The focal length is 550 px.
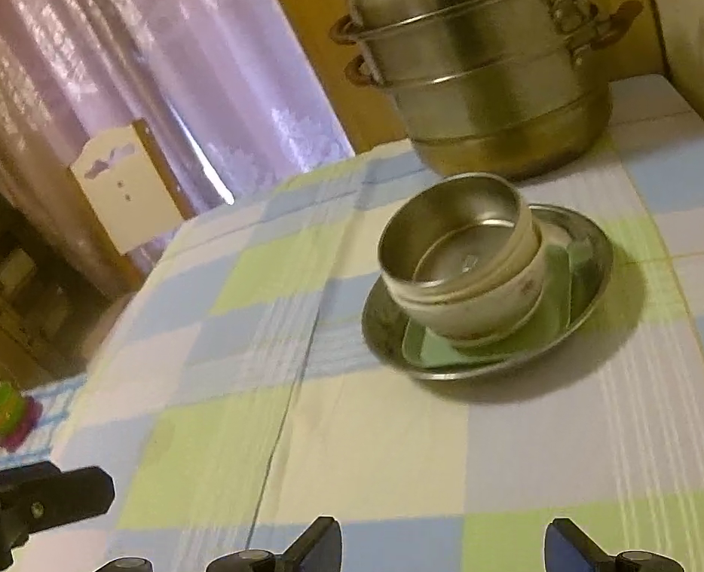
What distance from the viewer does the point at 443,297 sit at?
1.276ft

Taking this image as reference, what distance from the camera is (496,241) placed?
0.428m

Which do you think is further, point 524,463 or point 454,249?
point 454,249

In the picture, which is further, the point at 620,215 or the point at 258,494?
the point at 620,215

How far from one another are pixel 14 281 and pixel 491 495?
249.9cm

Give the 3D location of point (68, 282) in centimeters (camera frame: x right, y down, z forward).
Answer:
(-134.9, -7.0, 245.7)

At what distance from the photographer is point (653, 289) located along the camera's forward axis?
0.403 meters

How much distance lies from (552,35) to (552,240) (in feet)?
0.733

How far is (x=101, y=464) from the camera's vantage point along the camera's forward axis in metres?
0.578

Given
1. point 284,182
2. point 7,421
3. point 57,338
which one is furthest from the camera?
point 57,338

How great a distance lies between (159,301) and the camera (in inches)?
32.90

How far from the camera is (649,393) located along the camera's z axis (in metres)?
0.332

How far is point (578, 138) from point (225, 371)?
0.462 meters

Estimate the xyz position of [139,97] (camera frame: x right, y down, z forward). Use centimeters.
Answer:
(-75.0, -67.7, 180.4)

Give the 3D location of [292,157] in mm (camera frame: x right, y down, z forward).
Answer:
(-211, -445, 1904)

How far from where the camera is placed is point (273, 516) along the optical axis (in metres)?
0.406

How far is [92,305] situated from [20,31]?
1.321 m

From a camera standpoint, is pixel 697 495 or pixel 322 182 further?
pixel 322 182

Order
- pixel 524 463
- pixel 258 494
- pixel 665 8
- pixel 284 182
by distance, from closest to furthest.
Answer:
pixel 524 463
pixel 258 494
pixel 665 8
pixel 284 182

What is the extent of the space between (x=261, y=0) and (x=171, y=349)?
4.386 ft

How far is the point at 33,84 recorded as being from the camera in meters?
1.836

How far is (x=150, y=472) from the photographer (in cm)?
52.4

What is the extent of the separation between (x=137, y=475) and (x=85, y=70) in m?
1.765
